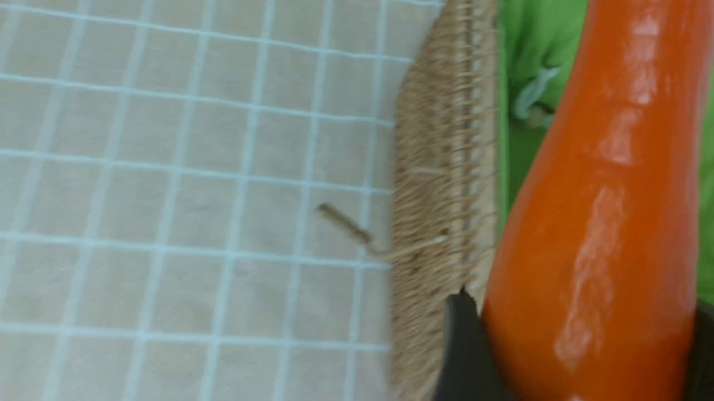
Relative to the camera, the point at [337, 170] sits at a depth of 34 centimetres.
The distance separating the point at [374, 369] and the point at [481, 228] is roughly 13 centimetres.
Between the point at [374, 369] and the point at [653, 249], the one that comes first in depth is the point at [653, 249].
